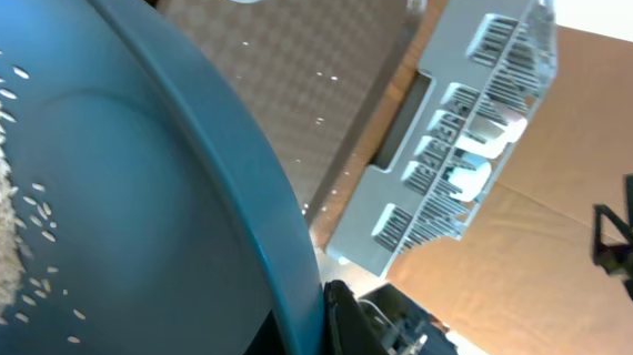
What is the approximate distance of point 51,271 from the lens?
0.13 metres

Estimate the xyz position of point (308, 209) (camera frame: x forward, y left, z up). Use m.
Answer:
(0.473, 0.011, -0.041)

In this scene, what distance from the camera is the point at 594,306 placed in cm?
84.8

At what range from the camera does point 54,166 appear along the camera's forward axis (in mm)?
118

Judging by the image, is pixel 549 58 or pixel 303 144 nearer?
pixel 303 144

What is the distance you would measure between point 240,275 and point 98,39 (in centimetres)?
7.5

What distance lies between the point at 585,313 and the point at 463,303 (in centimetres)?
27.2

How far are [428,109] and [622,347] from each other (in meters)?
0.77

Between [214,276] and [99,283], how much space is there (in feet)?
0.17

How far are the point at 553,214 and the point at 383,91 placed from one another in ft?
2.34

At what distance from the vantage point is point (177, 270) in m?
0.12

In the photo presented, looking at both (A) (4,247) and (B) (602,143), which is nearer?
(A) (4,247)

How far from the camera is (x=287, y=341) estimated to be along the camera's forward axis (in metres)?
0.06

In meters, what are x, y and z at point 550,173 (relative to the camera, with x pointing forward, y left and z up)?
(0.916, -0.590, 0.010)

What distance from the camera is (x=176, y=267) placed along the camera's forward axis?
0.387 feet

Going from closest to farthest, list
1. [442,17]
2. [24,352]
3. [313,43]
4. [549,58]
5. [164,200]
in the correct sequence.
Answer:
[164,200]
[24,352]
[313,43]
[442,17]
[549,58]

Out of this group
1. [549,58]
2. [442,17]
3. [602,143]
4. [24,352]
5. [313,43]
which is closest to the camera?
[24,352]

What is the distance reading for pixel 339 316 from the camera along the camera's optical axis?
0.07m

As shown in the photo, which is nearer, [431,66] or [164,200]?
[164,200]

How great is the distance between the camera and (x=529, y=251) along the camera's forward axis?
929 millimetres

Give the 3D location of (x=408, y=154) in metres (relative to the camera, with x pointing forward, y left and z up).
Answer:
(0.520, -0.131, 0.033)

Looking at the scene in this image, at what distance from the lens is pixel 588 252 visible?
863 mm

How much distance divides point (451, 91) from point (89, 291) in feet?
1.57
